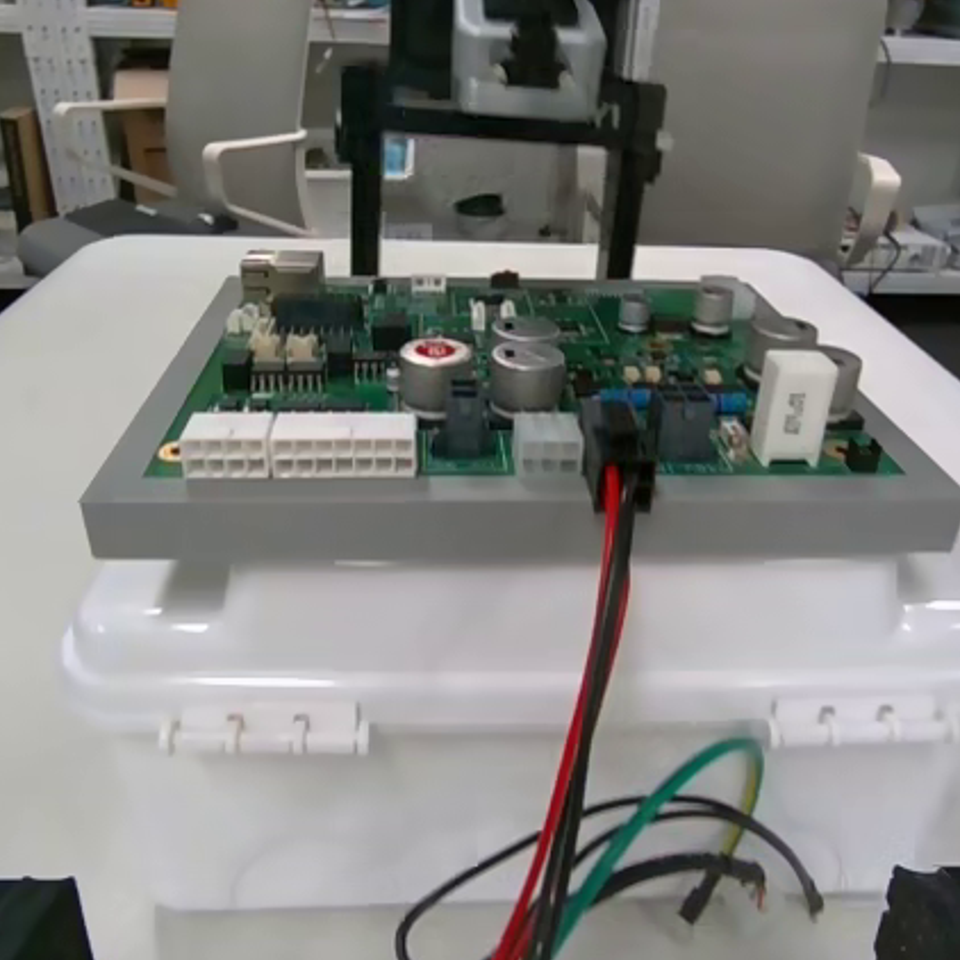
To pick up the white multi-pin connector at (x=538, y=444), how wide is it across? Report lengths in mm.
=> 15 mm
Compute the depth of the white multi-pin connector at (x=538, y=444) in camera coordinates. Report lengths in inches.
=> 7.6 in
